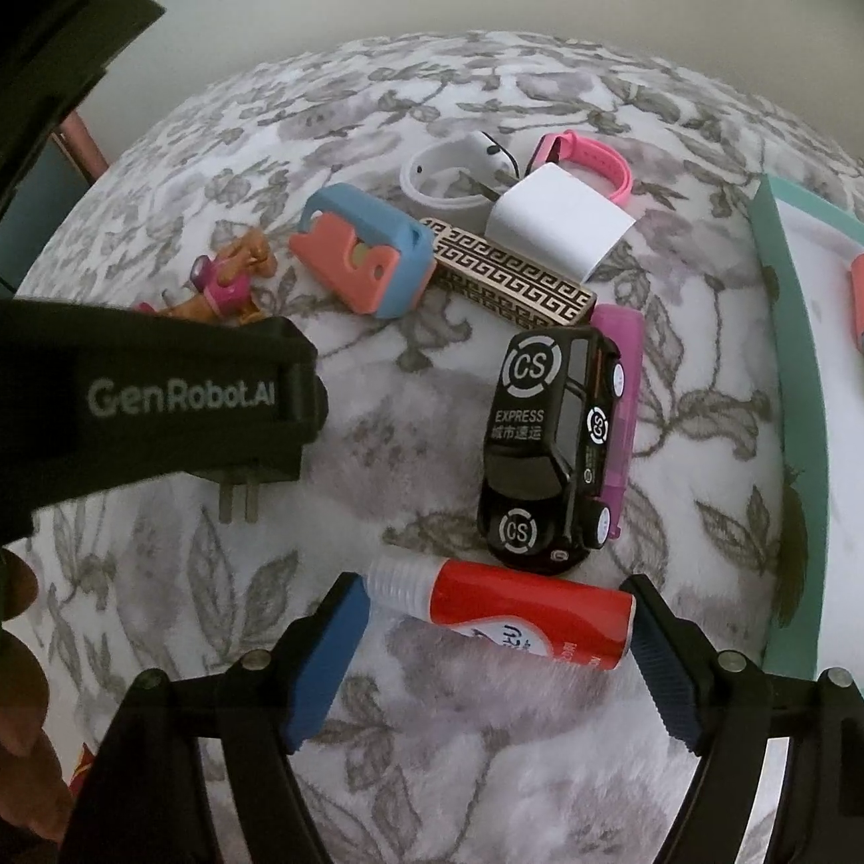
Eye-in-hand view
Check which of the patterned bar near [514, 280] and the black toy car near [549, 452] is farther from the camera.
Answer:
patterned bar
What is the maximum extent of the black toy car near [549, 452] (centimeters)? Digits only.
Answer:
6.5
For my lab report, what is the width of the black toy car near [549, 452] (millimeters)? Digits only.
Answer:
33
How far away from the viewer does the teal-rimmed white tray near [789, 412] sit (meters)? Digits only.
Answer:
0.120
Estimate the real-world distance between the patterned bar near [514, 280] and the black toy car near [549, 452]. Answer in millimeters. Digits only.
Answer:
70
